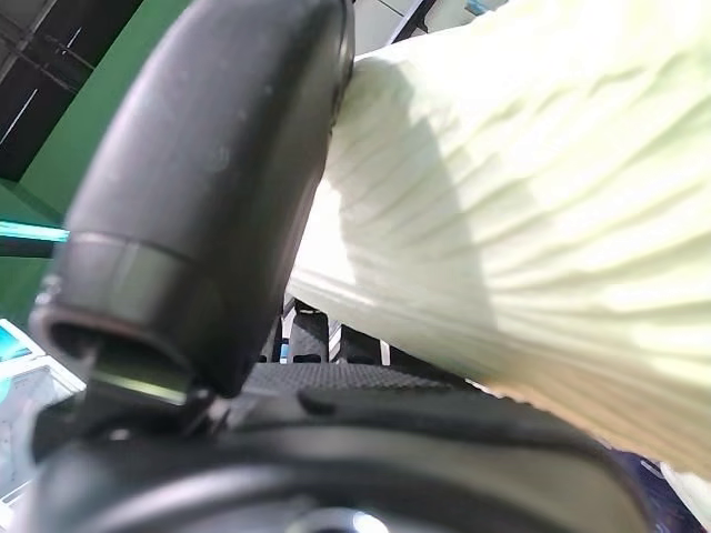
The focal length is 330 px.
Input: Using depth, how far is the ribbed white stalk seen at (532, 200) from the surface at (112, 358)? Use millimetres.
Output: 77 mm
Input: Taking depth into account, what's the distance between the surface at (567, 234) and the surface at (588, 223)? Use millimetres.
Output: 4 mm
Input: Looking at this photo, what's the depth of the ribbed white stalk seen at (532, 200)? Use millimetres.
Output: 65 mm
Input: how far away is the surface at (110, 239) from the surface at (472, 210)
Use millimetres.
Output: 66 mm
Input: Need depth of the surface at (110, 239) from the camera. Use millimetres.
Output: 47 mm
